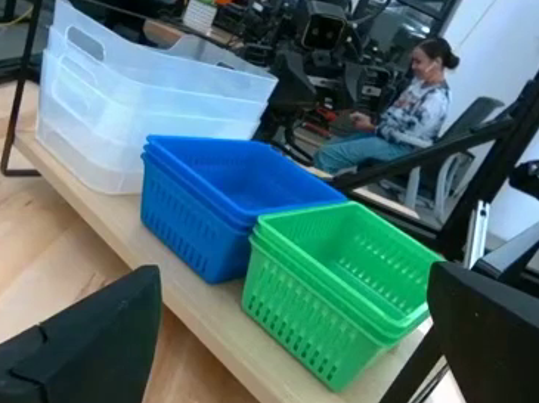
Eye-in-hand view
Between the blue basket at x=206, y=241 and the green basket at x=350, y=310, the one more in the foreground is the green basket.
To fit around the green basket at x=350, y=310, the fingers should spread 11.3 centimetres.
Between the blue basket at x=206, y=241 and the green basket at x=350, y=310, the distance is 12.0 centimetres.
